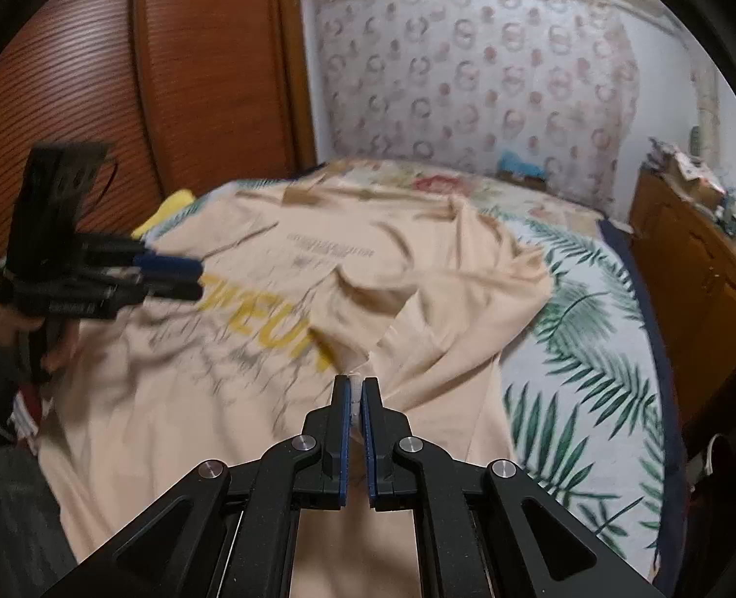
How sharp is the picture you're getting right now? It's somewhat soft and blurry, especially in the background and around the gripper on the left.
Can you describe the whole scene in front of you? A large beige garment with yellow lettering is spread over a bed, with part of it folded over and pinched in the dark gripper jaws at the bottom. The bed has a white sheet with green leaves, and a second black gripper held by a hand comes in from the left. Brown wooden furniture stands at the sides, and a patterned curtain hangs at the back.
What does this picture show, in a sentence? It shows two black grippers at a bed where a beige piece of clothing is laid out, in a room with wooden furniture and a patterned curtain.
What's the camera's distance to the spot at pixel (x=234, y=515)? Approximately 5.4 cm.
